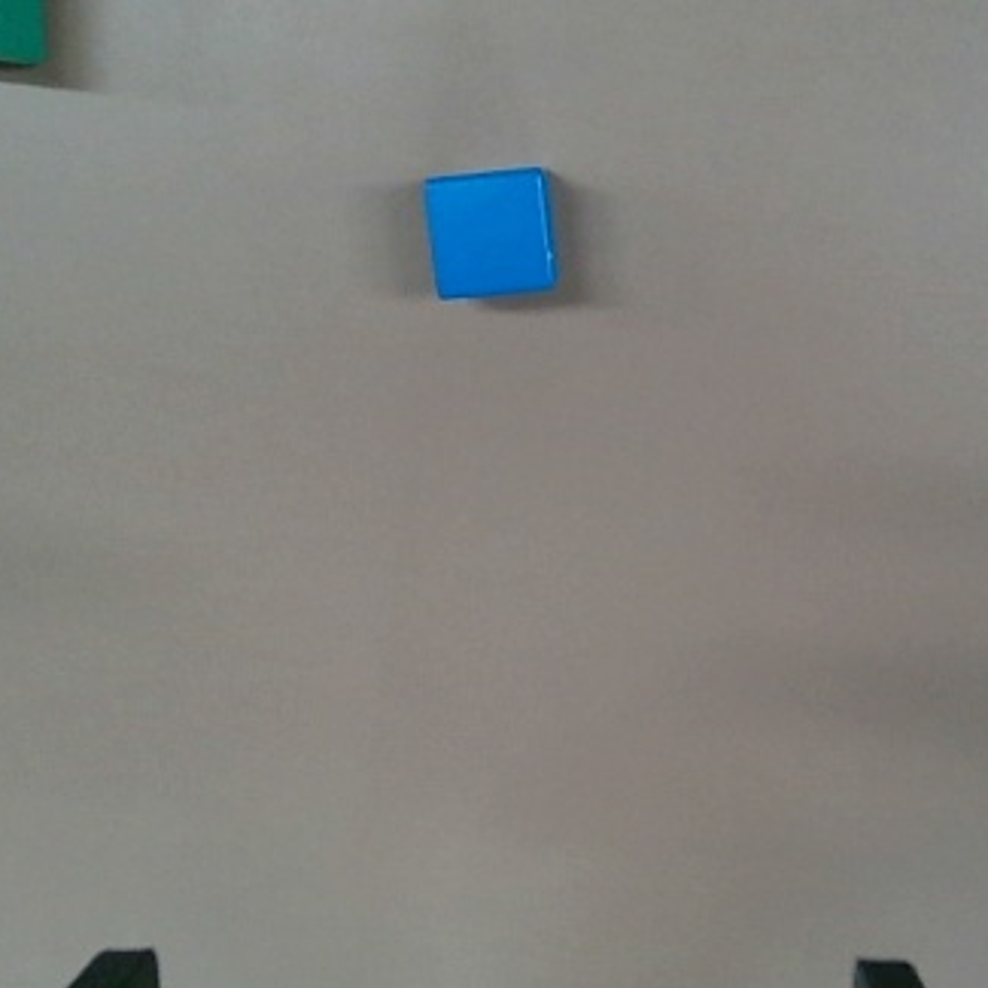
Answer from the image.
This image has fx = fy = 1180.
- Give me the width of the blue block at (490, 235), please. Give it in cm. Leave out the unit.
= 5.2
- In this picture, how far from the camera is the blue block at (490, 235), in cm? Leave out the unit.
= 48.9
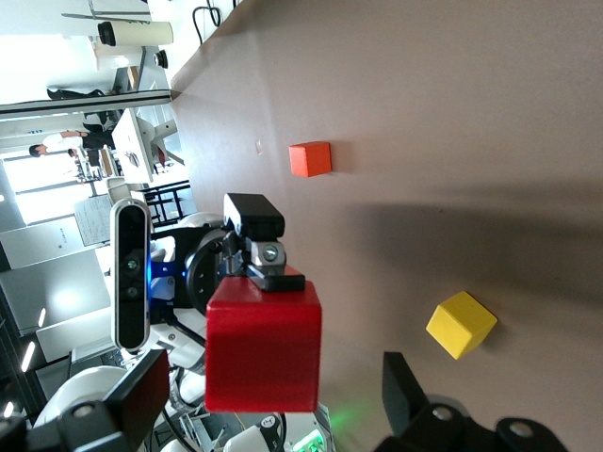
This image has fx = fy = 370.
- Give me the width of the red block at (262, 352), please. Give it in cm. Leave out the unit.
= 5.5
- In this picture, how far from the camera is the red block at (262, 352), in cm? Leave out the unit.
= 17.7
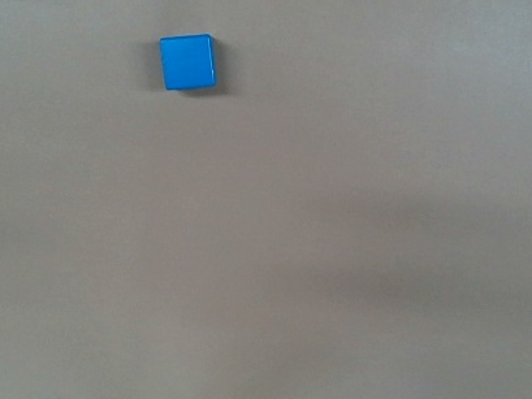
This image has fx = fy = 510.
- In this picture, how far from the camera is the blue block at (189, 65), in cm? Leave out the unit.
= 49.6
